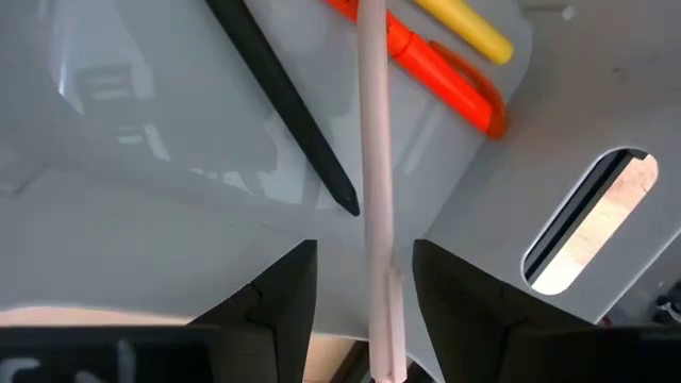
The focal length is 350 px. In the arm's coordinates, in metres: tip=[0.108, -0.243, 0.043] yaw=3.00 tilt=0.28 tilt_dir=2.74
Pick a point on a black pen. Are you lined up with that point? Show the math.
Black pen: pixel (288, 106)
Spot straight below the gripper: (371, 253)
Gap right in the picture ≈ -0.019 m
Gap up in the picture ≈ 0.040 m
Picture right, in the arm's axes = (cos(yaw), sin(yaw)) = (cos(3.00), sin(3.00)) = (-0.990, 0.141)
Picture up, in the arm's axes = (-sin(yaw), cos(yaw)) = (-0.141, -0.990)
Move = gap right × picture right + gap up × picture up = -0.019 × (-0.990, 0.141) + 0.040 × (-0.141, -0.990) = (0.013, -0.042) m
New position = tip + move = (0.108, -0.243) + (0.013, -0.042) = (0.121, -0.285) m
Distance to move = √(0.013² + (-0.042)²) = 0.044 m
Lined up (within 0.02 m)? 0.044 ≥ 0.02, so no
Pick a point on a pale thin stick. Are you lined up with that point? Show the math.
Pale thin stick: pixel (375, 160)
Spot straight below the gripper: (371, 253)
Gap right in the picture ≈ 0.002 m
Gap up in the picture ≈ 0.030 m
Picture right, in the arm's axes = (cos(yaw), sin(yaw)) = (cos(3.00), sin(3.00)) = (-0.990, 0.141)
Picture up, in the arm's axes = (-sin(yaw), cos(yaw)) = (-0.141, -0.990)
Move = gap right × picture right + gap up × picture up = 0.002 × (-0.990, 0.141) + 0.030 × (-0.141, -0.990) = (-0.006, -0.029) m
New position = tip + move = (0.108, -0.243) + (-0.006, -0.029) = (0.102, -0.272) m
Distance to move = √((-0.006)² + (-0.029)²) = 0.030 m
Lined up (within 0.02 m)? 0.030 ≥ 0.02, so no
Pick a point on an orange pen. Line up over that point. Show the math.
Orange pen: pixel (447, 75)
Spot straight below the gripper: (371, 253)
Gap right in the picture ≈ 0.042 m
Gap up in the picture ≈ 0.049 m
Picture right, in the arm's axes = (cos(yaw), sin(yaw)) = (cos(3.00), sin(3.00)) = (-0.990, 0.141)
Picture up, in the arm's axes = (-sin(yaw), cos(yaw)) = (-0.141, -0.990)
Move = gap right × picture right + gap up × picture up = 0.042 × (-0.990, 0.141) + 0.049 × (-0.141, -0.990) = (-0.048, -0.043) m
New position = tip + move = (0.108, -0.243) + (-0.048, -0.043) = (0.060, -0.286) m
Distance to move = √((-0.048)² + (-0.043)²) = 0.064 m
Lined up to begin with (within 0.02 m)? 0.064 ≥ 0.02, so no
